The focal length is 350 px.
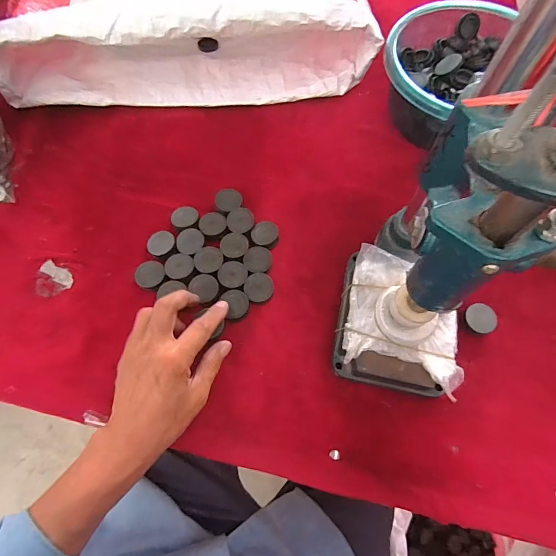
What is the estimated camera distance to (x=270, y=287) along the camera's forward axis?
1.299ft

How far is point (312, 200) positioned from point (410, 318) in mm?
210

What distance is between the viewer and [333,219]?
1.451 ft

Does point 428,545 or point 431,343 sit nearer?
point 431,343

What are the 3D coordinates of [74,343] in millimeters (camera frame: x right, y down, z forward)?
(-218, 70, 378)

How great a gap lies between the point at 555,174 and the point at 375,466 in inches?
11.82

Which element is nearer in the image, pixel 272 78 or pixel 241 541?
pixel 241 541

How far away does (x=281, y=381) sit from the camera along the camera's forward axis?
36.8 centimetres

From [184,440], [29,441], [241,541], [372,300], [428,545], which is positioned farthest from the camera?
[29,441]

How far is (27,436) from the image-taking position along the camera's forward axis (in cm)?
102.6

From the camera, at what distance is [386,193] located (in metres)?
0.44

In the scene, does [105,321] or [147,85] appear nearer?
[105,321]

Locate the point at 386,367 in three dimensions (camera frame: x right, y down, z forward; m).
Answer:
(0.106, 0.087, 0.344)

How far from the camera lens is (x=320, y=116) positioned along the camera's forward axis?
50.5 cm

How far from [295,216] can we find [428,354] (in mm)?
222

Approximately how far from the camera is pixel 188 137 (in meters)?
0.49

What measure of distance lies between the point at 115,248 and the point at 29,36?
273 millimetres

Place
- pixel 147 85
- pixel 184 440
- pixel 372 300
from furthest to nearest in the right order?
pixel 147 85
pixel 372 300
pixel 184 440

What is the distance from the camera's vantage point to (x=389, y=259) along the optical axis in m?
0.37

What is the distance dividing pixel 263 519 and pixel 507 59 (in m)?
0.52

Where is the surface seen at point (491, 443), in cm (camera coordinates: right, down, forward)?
(20.4, 15.8, 33.6)

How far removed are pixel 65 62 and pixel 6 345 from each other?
0.41 m

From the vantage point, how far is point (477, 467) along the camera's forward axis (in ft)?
1.09
